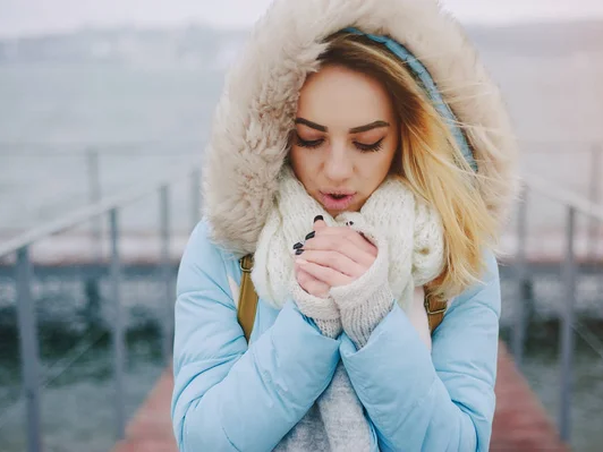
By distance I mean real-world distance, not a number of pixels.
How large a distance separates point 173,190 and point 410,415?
69.2 ft

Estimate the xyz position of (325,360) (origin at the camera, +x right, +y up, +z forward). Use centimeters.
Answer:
(3, -19, 104)

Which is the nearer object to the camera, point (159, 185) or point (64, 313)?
point (159, 185)

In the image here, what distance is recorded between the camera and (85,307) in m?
6.89

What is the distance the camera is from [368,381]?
103cm

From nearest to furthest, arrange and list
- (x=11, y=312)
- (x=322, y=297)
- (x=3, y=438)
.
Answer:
(x=322, y=297) < (x=3, y=438) < (x=11, y=312)

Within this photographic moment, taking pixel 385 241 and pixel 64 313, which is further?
pixel 64 313

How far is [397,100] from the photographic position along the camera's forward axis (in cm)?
114

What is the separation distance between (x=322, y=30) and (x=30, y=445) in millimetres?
1755

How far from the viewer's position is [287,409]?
3.42 ft

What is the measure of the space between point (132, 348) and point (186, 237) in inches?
58.6

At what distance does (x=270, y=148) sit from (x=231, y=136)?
6 centimetres

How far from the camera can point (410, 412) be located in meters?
1.04

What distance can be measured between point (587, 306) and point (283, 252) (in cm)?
650

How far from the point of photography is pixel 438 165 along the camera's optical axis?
1168 mm

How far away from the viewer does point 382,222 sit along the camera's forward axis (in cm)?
113

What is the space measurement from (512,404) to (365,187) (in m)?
2.37

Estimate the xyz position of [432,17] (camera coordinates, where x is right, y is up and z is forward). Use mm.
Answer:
(197, 314, 1113)

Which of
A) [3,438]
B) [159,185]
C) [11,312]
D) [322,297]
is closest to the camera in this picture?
[322,297]

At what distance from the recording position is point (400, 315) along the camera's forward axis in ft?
3.46

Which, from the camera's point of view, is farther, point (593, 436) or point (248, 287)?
point (593, 436)

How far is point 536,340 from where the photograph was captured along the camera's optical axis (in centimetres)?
663

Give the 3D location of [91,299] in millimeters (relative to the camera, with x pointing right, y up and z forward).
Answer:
(-1957, -686, 6883)
